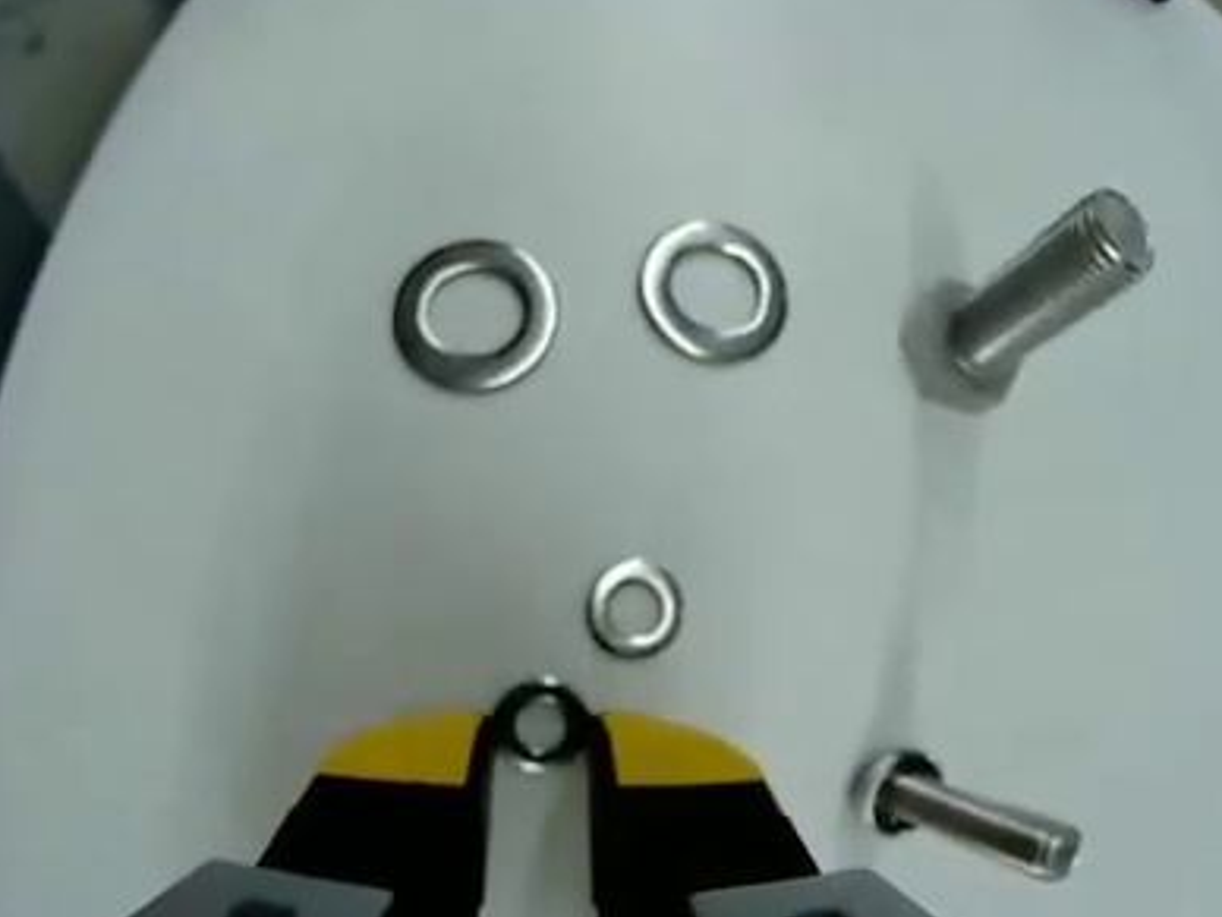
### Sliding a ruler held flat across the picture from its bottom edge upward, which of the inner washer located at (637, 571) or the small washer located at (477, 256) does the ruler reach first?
the inner washer

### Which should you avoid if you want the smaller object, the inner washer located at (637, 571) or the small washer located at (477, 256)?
the small washer

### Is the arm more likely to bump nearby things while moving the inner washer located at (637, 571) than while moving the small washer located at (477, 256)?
no

